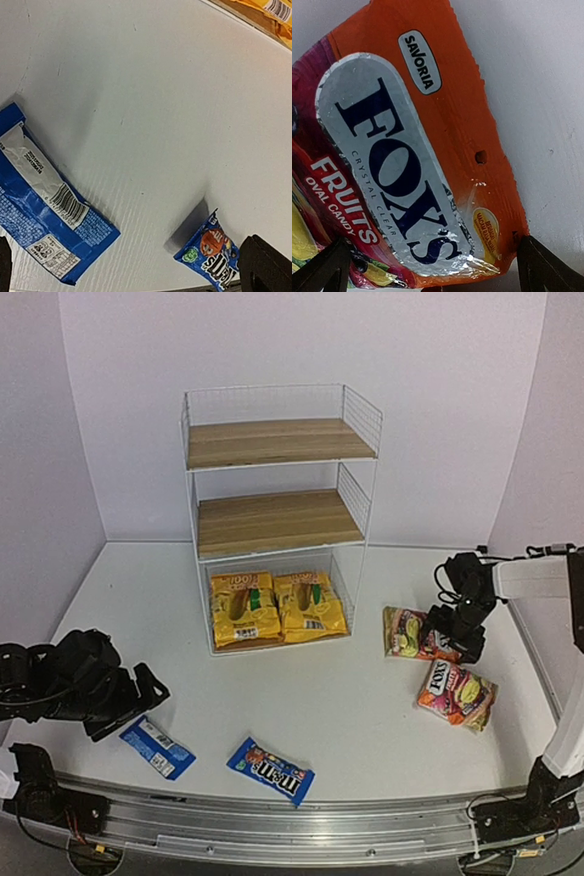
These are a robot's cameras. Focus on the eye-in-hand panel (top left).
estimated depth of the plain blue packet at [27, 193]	16.2 cm.
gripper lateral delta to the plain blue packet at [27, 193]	Left: 6.4 cm.
